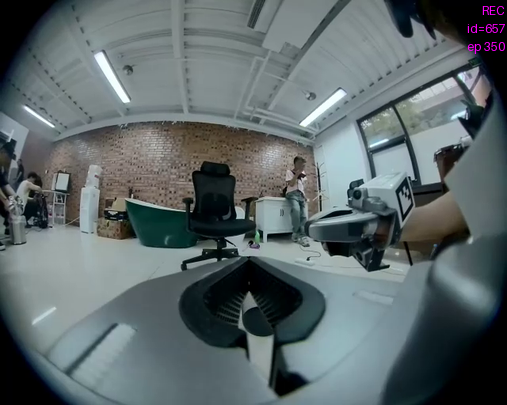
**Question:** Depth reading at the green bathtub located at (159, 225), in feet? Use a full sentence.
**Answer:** Looking through the camera, the green bathtub located at (159, 225) is about 4.5 feet away.

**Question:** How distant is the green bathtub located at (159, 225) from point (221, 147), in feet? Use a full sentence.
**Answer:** The distance of point (221, 147) from the green bathtub located at (159, 225) is about 6.2 feet.

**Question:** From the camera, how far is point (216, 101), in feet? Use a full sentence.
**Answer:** From the viewpoint of this photo, point (216, 101) is 7.0 feet away.

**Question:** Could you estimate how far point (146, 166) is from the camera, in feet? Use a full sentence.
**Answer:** In this image, the depth of point (146, 166) is roughly 6.2 feet.

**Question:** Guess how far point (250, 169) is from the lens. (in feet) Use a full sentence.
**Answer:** Along the camera's viewing axis, point (250, 169) is 8.3 feet out.

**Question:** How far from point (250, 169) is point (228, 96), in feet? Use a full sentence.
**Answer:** The distance from point (228, 96) to point (250, 169) is 5.5 feet.

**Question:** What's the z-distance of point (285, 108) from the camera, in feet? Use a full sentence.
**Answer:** Point (285, 108) lies at roughly 7.7 feet from the camera.

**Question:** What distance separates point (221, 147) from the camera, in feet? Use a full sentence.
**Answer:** From the viewpoint of this photo, point (221, 147) is 7.8 feet away.

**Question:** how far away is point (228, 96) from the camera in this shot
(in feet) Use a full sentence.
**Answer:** Looking through the camera, point (228, 96) is about 6.7 feet away.

